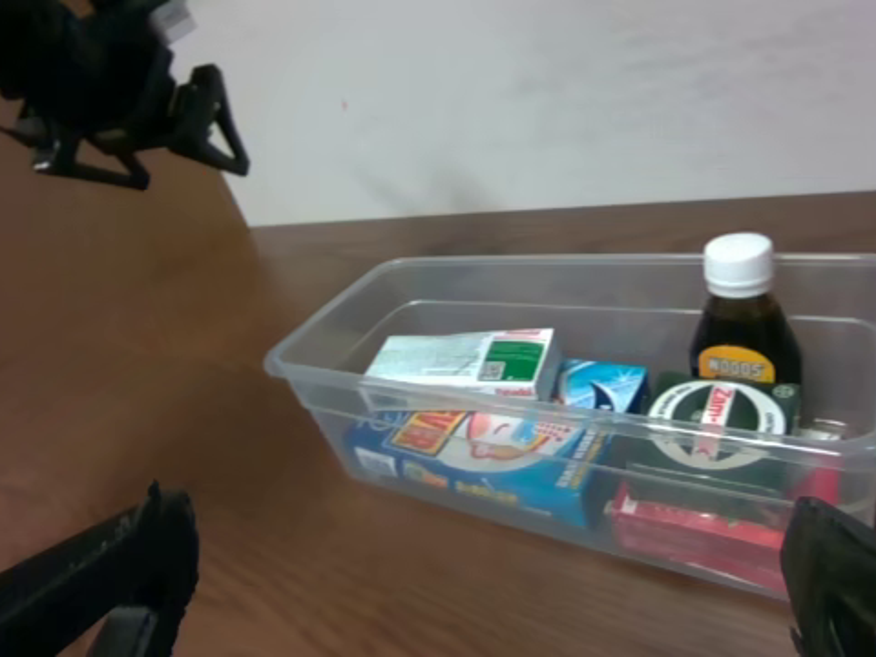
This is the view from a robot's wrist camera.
Query: Which has more distance from the camera: the white cap or the container?
Result: the container
Query: Estimate how far from the lens the bottle is. [inches]
Result: 11.0 inches
Query: Am I right that the white cap is wider than 2 inches? Reply YES or NO.
Result: NO
